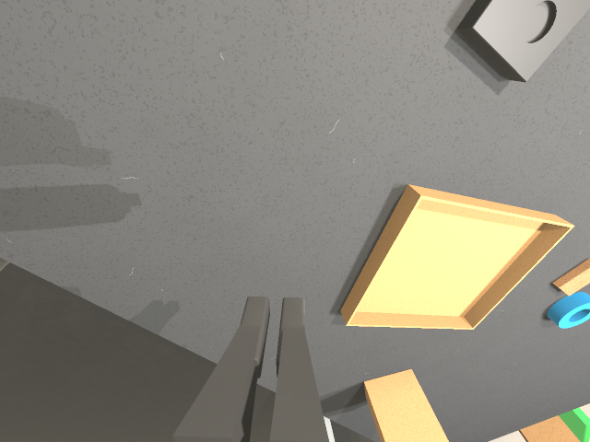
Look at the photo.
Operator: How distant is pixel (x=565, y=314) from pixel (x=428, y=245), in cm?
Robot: 30.5 centimeters
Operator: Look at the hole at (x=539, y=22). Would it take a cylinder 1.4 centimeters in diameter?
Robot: yes
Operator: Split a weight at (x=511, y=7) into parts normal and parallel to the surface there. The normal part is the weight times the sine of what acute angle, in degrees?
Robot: 90 degrees
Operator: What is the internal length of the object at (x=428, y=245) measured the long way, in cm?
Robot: 19.4 centimeters
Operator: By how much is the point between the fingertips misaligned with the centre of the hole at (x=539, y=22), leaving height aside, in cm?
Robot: 21.2 centimeters
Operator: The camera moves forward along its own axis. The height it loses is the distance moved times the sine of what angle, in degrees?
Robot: 55 degrees
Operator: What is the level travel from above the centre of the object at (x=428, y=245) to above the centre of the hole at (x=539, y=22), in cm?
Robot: 23.4 centimeters
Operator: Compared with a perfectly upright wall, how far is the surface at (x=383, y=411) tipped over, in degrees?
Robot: 0 degrees
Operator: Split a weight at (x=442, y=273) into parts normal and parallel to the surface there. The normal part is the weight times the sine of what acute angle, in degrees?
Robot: 90 degrees
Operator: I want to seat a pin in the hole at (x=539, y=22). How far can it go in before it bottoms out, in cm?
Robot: 0.4 centimeters
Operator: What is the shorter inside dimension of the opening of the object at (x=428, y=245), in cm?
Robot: 17.4 centimeters
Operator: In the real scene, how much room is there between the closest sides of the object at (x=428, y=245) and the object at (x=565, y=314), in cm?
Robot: 15.5 centimeters
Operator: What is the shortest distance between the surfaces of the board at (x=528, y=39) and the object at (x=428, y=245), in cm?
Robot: 9.8 centimeters
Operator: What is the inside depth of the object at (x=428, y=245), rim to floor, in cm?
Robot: 1.9 centimeters
